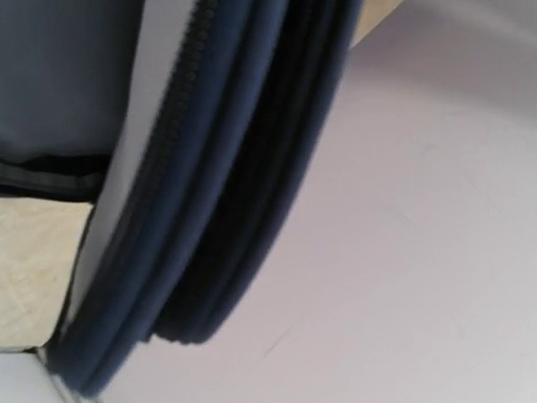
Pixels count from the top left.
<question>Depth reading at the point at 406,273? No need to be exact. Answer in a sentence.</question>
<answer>It's about 61cm away.</answer>
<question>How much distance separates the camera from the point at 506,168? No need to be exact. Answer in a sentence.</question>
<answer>It's about 59cm away.</answer>
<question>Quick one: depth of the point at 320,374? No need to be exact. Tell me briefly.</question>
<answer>Roughly 63cm from the viewpoint.</answer>
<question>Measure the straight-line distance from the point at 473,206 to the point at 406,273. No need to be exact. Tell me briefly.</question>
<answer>Looks like 10cm.</answer>
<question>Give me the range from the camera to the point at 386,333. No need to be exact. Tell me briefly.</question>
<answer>Approximately 61cm.</answer>
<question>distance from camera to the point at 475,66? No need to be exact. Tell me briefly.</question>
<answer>Somewhere near 62cm.</answer>
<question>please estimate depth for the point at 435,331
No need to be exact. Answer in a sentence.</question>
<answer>It's about 59cm away.</answer>
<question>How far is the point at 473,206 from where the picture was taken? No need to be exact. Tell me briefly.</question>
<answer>60cm, roughly.</answer>
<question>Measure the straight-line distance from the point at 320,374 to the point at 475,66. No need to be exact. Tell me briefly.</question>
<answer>Close to 39cm.</answer>
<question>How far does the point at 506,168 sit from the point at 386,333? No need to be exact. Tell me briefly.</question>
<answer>22cm or so.</answer>
